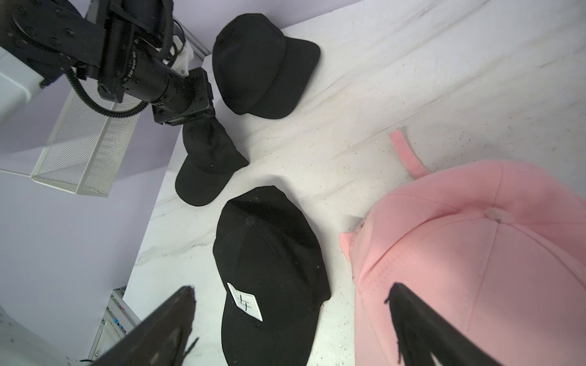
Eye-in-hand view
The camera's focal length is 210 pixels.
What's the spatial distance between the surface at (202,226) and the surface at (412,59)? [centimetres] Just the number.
49.5
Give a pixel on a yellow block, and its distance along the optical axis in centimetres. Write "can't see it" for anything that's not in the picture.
can't see it
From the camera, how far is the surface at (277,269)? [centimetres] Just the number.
26.0
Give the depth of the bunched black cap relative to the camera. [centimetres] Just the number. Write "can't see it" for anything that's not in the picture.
42.2
